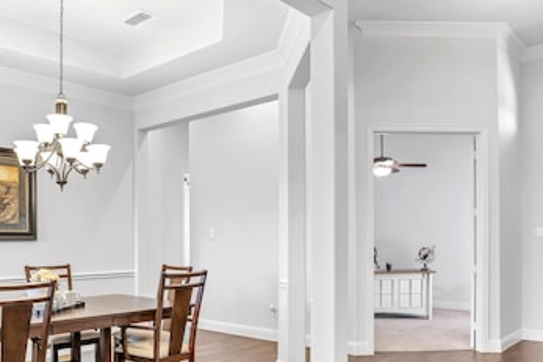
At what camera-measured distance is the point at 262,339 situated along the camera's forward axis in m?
5.97

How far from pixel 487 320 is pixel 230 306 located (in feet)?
9.54

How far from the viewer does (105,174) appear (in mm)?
5821

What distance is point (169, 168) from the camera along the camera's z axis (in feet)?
24.1

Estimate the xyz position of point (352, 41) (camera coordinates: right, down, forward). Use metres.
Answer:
(0.79, -1.36, 5.40)

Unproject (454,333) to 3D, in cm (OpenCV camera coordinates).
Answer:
(226, 189, 643)

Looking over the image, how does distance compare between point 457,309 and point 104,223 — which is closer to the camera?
point 104,223

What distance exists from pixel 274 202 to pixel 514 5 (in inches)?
118

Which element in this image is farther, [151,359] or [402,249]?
[402,249]

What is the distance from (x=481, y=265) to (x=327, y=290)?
3088mm

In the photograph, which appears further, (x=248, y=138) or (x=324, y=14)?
(x=248, y=138)

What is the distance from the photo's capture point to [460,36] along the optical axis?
5.57 metres

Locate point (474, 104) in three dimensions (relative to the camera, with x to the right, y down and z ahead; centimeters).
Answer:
(204, -75, 555)

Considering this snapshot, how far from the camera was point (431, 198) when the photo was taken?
30.4 ft

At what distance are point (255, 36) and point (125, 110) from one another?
229 cm

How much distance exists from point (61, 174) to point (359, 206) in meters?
2.84

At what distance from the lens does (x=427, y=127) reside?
548cm

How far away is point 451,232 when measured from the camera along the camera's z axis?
9078 mm

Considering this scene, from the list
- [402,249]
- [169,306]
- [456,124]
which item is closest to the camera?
[169,306]

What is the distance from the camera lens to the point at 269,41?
4649 mm

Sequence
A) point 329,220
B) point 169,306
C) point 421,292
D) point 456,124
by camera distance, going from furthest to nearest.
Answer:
point 421,292
point 456,124
point 169,306
point 329,220

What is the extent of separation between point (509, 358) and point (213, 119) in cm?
434

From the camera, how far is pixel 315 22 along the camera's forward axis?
126 inches
